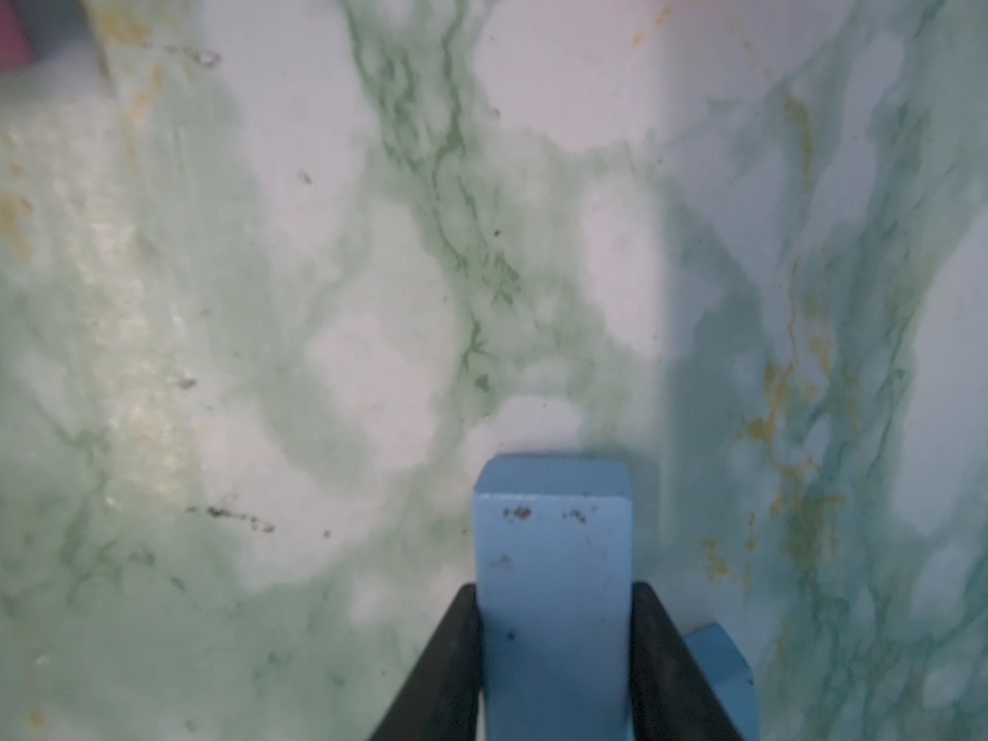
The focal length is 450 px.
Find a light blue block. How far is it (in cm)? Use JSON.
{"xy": [550, 505], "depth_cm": 7.8}
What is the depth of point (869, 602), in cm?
14.0
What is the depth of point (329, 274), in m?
0.084
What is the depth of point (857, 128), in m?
0.104
